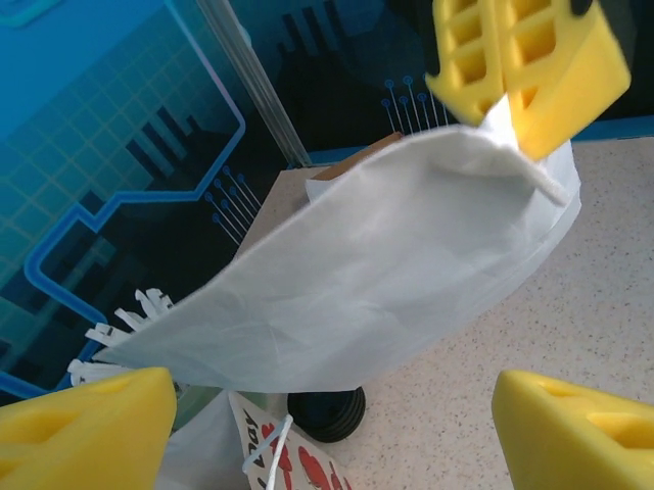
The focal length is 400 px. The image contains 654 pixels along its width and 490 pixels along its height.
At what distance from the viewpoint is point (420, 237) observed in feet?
0.420

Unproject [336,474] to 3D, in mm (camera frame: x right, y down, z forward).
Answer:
(10, 245, 420)

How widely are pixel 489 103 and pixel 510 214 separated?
0.118 feet

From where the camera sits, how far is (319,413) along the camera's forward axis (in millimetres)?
483

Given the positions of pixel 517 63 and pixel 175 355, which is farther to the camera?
pixel 175 355

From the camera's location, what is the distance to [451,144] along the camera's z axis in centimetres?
9.6

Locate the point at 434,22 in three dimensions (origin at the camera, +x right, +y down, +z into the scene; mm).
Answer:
(36, -73, 131)

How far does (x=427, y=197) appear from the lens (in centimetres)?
11.5

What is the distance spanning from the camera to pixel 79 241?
54.9 centimetres

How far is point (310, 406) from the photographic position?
494 mm

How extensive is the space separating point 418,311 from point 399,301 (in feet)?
0.046

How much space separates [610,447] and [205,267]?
741mm

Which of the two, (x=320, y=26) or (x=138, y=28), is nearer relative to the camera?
(x=138, y=28)

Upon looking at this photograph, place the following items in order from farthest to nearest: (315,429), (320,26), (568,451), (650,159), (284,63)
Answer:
(284,63) > (320,26) > (650,159) > (315,429) > (568,451)

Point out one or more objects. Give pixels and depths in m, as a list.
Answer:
- gift bag [295, 464]: 0.321 m
- paper bag [358, 295]: 0.138 m

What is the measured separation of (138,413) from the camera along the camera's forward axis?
0.078m

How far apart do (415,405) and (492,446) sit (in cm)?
9.5

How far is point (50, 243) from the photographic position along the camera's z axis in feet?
1.698
